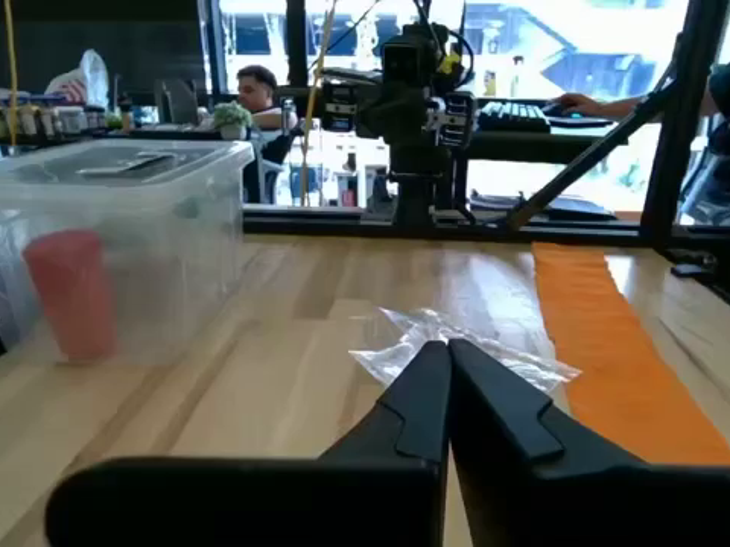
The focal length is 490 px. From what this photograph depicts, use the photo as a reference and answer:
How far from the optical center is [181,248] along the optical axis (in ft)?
1.44

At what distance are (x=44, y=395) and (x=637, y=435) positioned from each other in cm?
42.0

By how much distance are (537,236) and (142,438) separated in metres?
0.57

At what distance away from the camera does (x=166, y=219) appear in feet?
1.36

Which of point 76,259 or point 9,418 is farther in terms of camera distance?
point 76,259

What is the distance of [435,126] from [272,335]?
0.31 meters

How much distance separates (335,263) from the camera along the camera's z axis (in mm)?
593

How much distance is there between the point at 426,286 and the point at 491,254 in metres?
0.14

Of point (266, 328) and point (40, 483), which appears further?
point (266, 328)

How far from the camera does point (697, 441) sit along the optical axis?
1.027 ft

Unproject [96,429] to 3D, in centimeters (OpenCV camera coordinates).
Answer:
(-17.9, 10.4, 33.3)

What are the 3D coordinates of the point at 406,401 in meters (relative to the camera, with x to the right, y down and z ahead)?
(0.006, 0.019, 0.074)

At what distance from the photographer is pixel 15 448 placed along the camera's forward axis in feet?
1.04

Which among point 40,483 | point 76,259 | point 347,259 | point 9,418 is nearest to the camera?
point 40,483

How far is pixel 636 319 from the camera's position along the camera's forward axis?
0.47 m

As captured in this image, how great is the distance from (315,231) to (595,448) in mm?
671

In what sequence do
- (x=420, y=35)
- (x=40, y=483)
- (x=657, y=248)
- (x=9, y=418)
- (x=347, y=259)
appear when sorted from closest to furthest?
(x=40, y=483) → (x=9, y=418) → (x=420, y=35) → (x=347, y=259) → (x=657, y=248)

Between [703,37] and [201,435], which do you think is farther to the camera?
[703,37]

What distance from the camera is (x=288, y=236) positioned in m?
0.69

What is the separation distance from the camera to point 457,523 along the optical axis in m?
0.27

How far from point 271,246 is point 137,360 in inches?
10.56

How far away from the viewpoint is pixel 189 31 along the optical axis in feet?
10.20

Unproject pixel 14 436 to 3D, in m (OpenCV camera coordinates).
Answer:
(-0.229, 0.107, 0.329)
